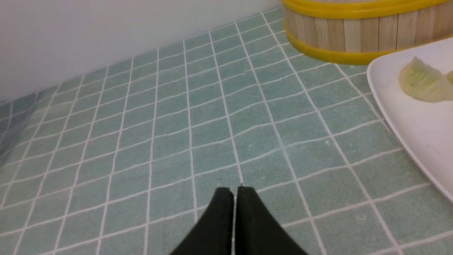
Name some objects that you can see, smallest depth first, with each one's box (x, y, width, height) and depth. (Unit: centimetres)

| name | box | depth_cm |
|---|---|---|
| white plate | [367, 38, 86, 164] | 27.5 |
| pale green vegetable piece | [399, 57, 54, 45] | 29.2 |
| round wooden basket | [282, 0, 171, 64] | 35.1 |

